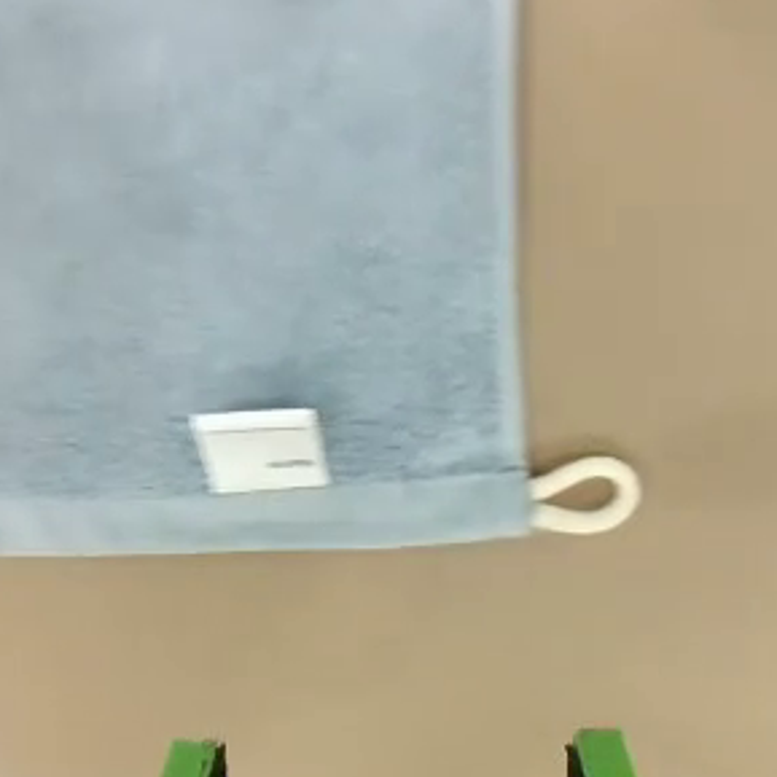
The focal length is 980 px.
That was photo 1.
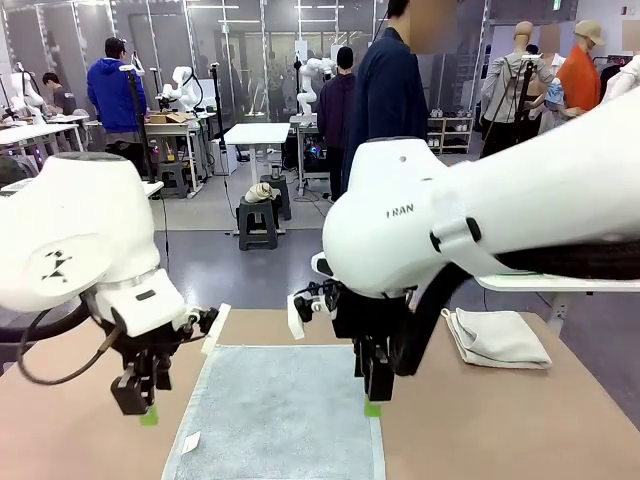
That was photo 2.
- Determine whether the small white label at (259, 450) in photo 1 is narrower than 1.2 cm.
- no
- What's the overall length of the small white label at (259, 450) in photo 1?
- approx. 3.5 cm
